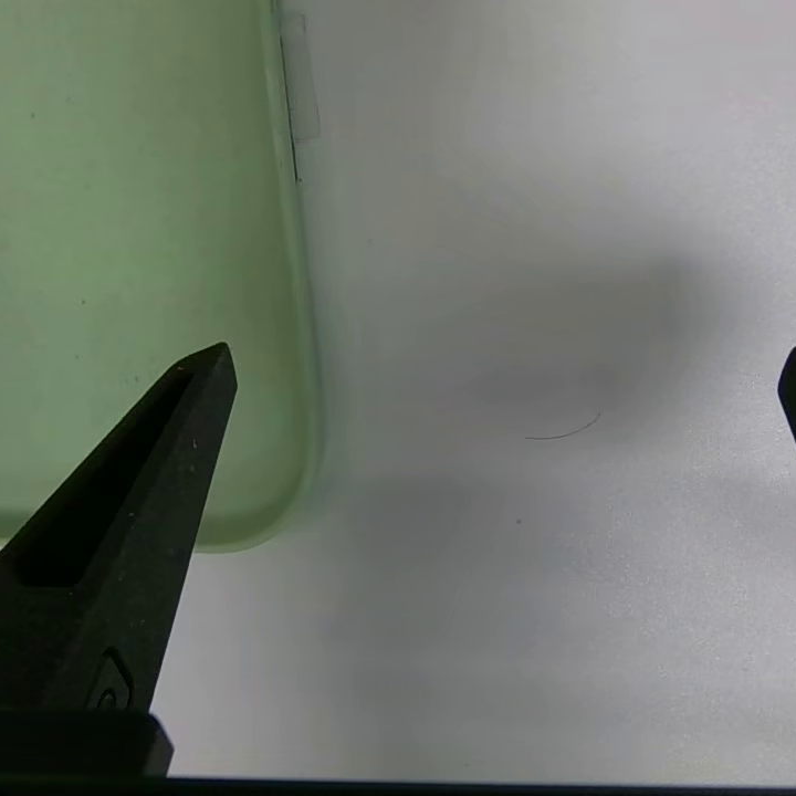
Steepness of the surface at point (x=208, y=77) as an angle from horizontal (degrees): 1°
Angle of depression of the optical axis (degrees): 71°
